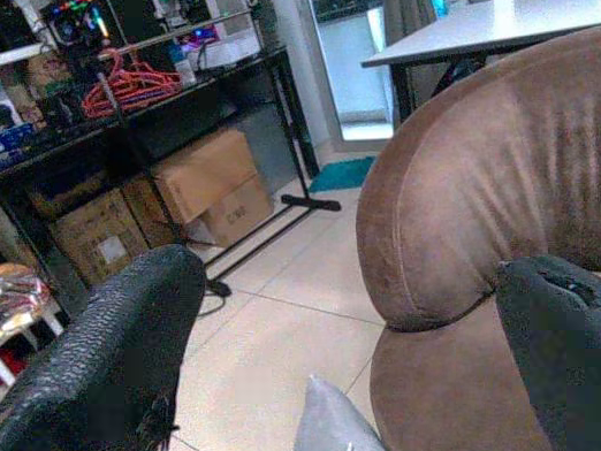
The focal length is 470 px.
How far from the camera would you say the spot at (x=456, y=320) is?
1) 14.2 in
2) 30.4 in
2
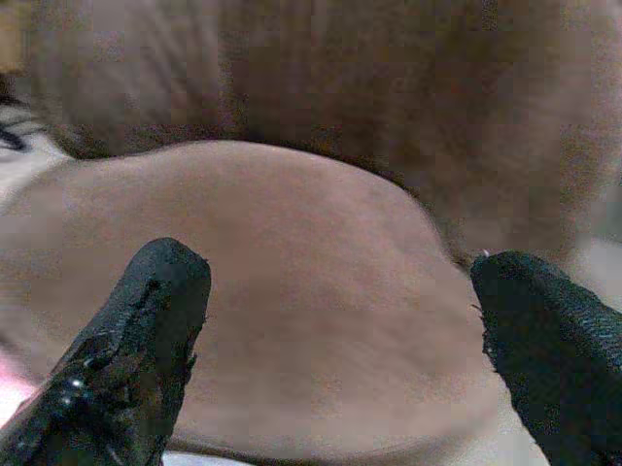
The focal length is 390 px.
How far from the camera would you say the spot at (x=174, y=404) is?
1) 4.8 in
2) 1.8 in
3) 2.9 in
3
